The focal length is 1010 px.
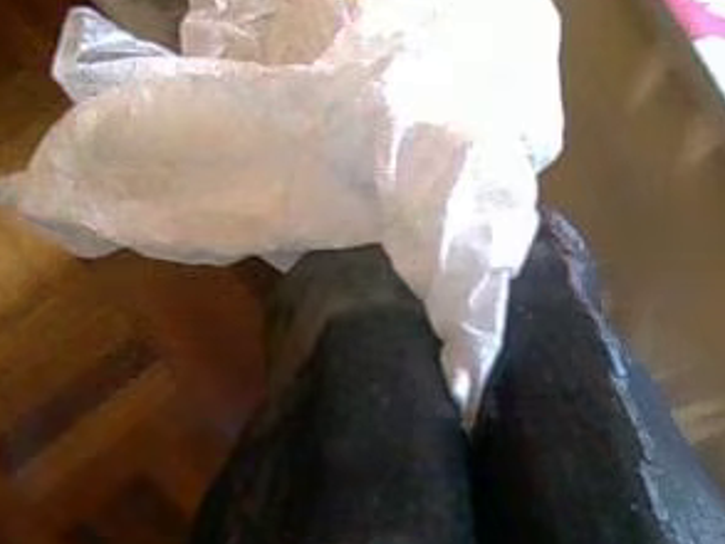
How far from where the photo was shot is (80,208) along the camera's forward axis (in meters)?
0.09

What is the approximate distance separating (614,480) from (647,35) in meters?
0.20

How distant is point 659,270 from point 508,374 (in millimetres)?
207

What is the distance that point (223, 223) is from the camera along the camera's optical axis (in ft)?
0.28

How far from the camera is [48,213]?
0.10 meters

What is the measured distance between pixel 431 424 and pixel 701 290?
214 millimetres

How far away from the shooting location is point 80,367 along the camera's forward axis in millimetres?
646

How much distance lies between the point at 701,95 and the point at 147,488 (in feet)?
1.62

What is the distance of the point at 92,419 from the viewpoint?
25.38 inches

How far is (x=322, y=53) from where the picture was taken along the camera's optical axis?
8.8 centimetres

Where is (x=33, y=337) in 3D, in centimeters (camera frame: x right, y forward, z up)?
(-21.2, 64.7, -4.3)

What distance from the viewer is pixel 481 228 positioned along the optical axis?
7.0 cm

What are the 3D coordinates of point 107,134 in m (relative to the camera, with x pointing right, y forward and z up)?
(-0.023, 0.092, 0.012)

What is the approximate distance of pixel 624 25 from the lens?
0.24 m

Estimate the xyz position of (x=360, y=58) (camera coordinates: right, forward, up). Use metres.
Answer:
(0.000, 0.083, 0.017)

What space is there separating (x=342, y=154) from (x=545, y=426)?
0.096ft

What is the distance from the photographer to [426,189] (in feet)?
0.24
